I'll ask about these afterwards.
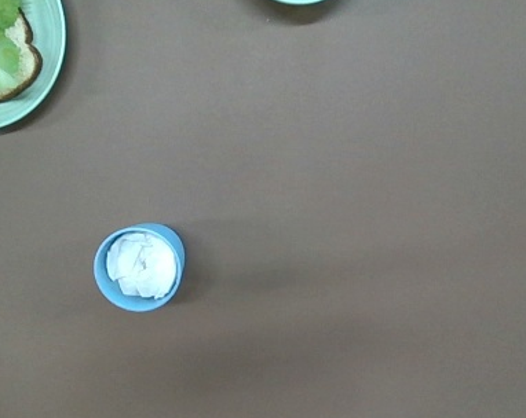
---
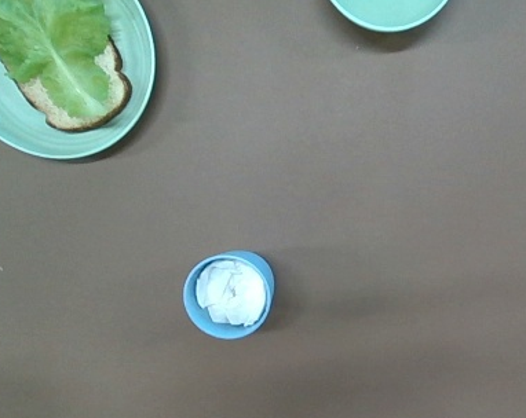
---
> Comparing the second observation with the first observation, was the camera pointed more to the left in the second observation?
yes
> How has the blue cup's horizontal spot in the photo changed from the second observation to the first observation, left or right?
left
